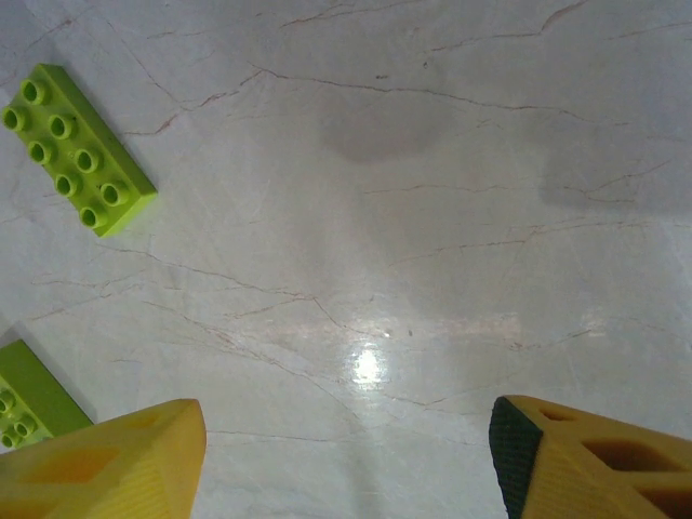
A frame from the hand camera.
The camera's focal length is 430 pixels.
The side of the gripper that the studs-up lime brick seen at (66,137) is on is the left.
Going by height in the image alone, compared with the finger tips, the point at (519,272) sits higher.
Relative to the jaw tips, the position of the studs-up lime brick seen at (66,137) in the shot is higher.
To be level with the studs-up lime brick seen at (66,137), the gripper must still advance 0.10m.
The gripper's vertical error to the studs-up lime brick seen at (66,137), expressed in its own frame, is 0.04m up.
